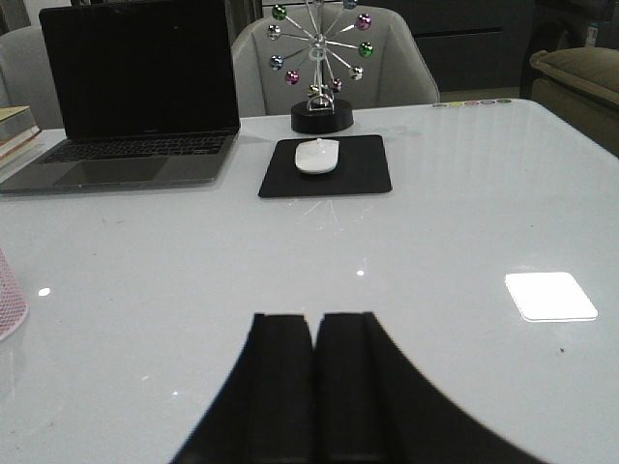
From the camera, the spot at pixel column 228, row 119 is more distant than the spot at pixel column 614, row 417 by 51 centimetres.
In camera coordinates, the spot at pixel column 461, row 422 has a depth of 7 centimetres.
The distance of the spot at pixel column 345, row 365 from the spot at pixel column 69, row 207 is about 59 centimetres.
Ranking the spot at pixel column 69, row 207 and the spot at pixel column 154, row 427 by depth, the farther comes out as the spot at pixel column 69, row 207.
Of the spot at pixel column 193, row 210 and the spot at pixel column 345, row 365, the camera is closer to the spot at pixel column 345, row 365.
